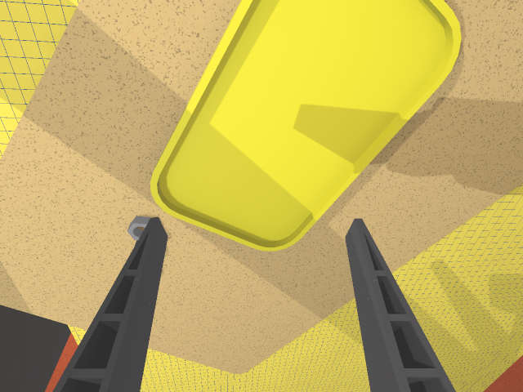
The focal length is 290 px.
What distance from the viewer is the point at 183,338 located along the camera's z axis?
0.37m

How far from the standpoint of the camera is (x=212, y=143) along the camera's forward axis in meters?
0.22

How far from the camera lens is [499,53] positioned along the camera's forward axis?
214 mm

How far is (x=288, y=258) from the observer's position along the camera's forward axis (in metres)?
0.31

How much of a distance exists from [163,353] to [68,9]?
1.260 feet

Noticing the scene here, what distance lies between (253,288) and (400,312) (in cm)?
24.1

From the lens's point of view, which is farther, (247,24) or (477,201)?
(477,201)

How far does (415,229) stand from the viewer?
308 mm

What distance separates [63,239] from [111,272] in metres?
0.06

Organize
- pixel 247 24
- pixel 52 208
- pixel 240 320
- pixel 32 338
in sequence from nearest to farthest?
pixel 247 24 < pixel 52 208 < pixel 240 320 < pixel 32 338

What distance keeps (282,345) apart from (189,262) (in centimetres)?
20.7

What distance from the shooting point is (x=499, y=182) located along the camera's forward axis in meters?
0.28

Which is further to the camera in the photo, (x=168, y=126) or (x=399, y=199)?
(x=399, y=199)

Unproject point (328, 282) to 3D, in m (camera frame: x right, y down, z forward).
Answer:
(0.078, 0.101, 0.339)

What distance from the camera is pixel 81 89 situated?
0.19 metres

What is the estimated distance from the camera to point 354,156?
0.24 metres

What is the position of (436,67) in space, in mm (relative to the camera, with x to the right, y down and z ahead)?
(127, -93, 211)
